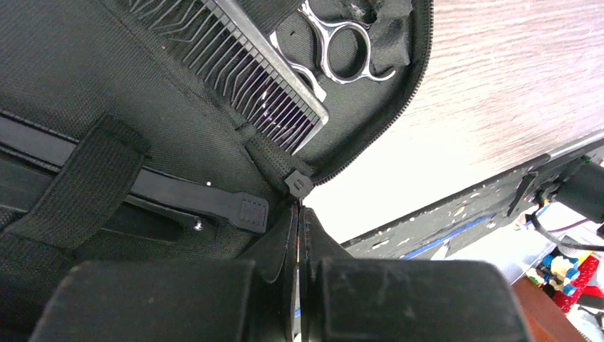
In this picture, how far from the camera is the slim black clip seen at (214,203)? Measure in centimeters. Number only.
12.6
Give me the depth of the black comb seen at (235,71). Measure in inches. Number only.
4.4
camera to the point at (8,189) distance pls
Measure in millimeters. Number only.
80
